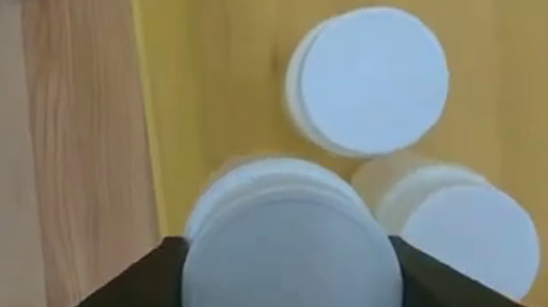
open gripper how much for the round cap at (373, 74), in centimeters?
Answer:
Approx. 3.5 cm
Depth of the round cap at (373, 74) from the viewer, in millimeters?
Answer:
Approx. 134 mm
